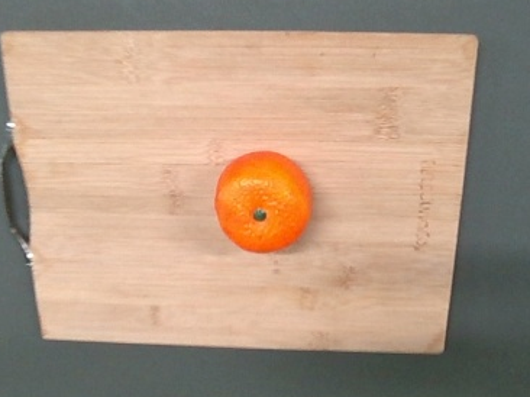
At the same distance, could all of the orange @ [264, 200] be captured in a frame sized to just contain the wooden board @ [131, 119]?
Yes

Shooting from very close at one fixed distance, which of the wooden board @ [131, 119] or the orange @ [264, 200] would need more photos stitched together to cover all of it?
The wooden board

